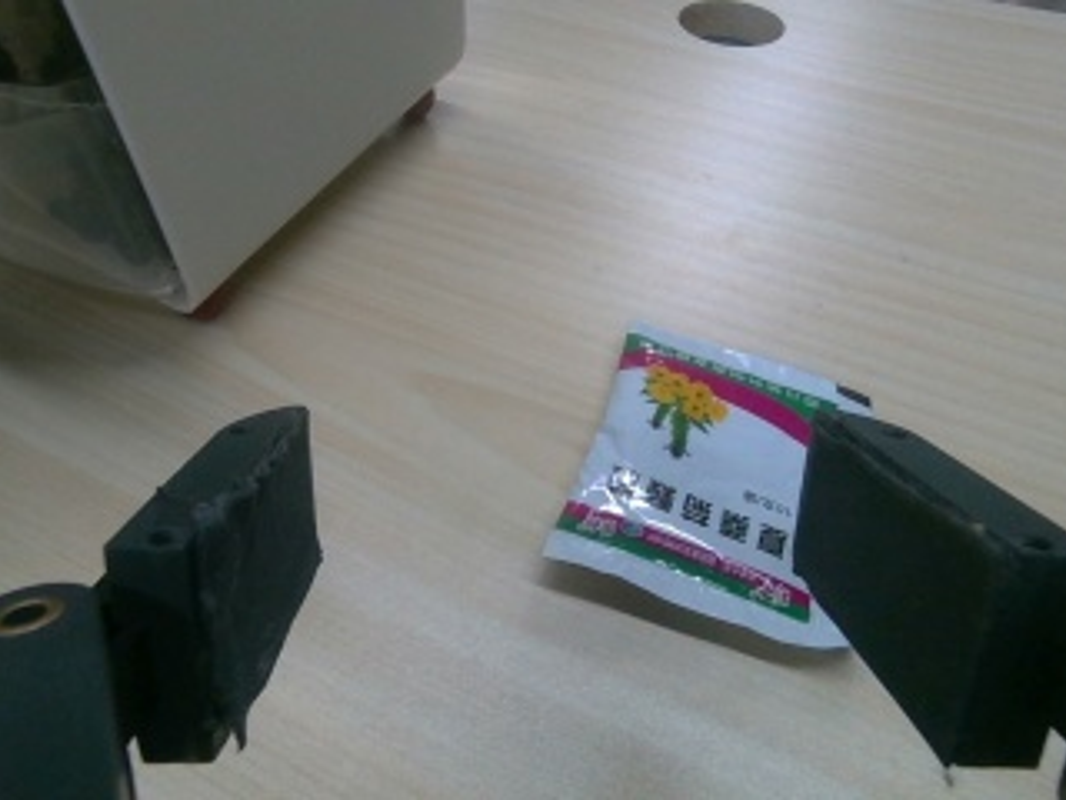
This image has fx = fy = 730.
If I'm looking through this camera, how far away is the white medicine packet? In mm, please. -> It's roughly 169 mm from the lens.
